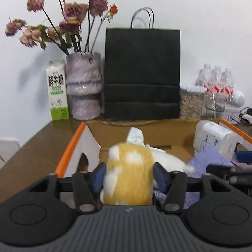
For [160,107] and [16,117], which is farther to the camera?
[16,117]

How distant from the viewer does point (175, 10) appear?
1.448ft

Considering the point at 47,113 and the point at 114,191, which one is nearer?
the point at 114,191

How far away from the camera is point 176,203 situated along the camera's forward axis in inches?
2.38

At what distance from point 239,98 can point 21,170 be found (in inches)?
32.69

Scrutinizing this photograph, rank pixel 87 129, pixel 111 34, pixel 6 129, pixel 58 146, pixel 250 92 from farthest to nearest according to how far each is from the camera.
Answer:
pixel 6 129
pixel 250 92
pixel 111 34
pixel 58 146
pixel 87 129

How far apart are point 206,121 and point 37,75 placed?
689mm

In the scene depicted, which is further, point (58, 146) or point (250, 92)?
point (250, 92)

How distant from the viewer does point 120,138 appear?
0.313 m

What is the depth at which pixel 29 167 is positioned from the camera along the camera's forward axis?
0.256m

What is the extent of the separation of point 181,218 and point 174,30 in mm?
507

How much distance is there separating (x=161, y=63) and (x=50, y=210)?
1.573 feet

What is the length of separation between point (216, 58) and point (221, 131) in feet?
1.618

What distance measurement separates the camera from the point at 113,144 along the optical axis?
0.317 metres

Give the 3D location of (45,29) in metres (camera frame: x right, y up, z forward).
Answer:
(-0.292, 0.350, 0.375)

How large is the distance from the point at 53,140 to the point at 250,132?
0.676 meters

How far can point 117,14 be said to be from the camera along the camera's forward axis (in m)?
0.459

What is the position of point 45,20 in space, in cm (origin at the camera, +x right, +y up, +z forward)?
(-37.1, 48.5, 45.3)

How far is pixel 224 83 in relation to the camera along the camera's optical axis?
51.8 cm

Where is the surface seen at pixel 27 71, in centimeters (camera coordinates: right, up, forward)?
(-47.7, 26.7, 54.4)

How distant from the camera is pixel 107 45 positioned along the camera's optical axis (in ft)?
1.385

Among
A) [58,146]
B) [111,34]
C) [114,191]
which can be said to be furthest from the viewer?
[111,34]

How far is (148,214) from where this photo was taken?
5.3 centimetres
